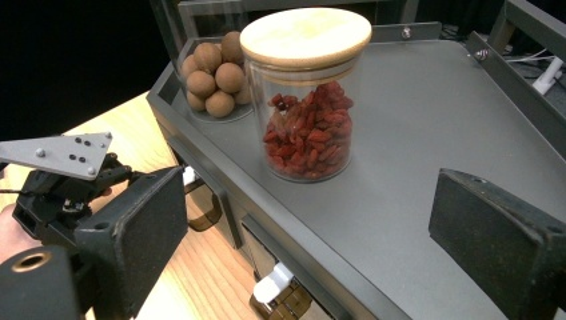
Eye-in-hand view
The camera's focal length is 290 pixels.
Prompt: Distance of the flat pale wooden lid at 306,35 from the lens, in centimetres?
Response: Around 14.3 cm.

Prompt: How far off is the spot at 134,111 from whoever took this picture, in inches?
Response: The camera is 19.4 in from the spot at 134,111.

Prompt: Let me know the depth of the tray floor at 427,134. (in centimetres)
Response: Approximately 21.1 cm.

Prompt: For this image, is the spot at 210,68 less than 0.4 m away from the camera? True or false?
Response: True

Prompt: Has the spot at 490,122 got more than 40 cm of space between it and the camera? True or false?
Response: False

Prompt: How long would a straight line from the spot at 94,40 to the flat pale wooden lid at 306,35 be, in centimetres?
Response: About 79.4 cm, straight-line.

